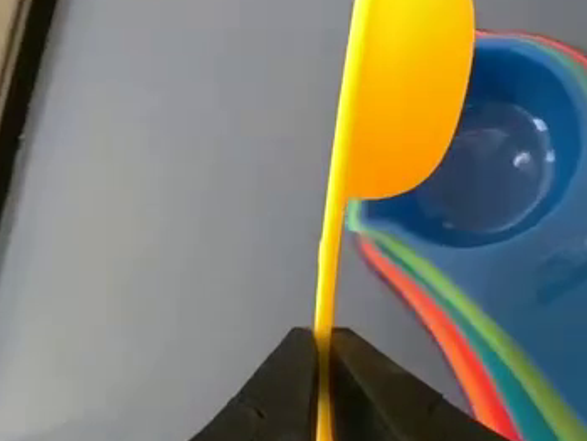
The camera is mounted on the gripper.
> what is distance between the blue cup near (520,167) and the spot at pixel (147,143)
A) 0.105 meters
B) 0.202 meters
B)
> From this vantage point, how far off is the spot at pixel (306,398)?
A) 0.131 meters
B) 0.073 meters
B)
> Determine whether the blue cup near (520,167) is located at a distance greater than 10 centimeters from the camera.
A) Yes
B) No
A)
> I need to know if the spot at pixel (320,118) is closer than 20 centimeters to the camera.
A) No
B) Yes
A)
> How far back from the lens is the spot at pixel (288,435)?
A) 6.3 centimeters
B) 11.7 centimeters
A)
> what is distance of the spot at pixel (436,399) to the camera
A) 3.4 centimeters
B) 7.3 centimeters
B)
